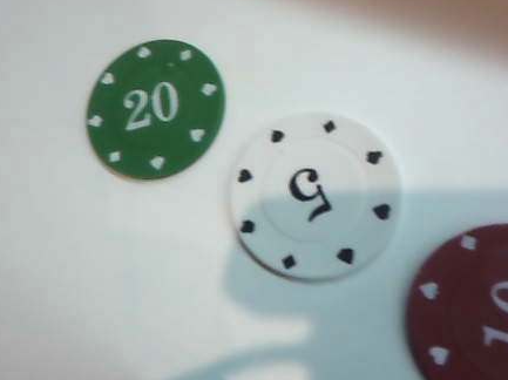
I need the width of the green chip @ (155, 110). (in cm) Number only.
3.8
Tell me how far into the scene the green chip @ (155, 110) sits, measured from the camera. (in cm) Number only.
14.0
